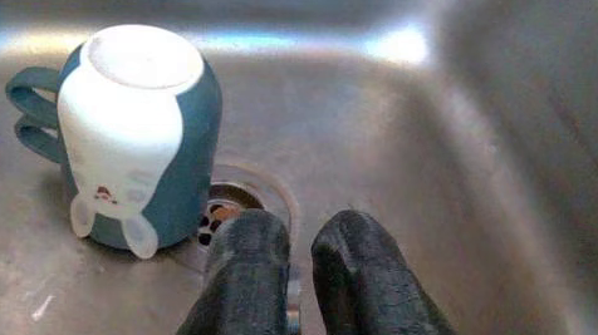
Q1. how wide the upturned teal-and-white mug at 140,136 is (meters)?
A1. ~0.086 m.

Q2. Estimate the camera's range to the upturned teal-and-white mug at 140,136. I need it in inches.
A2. ~8.5 in.

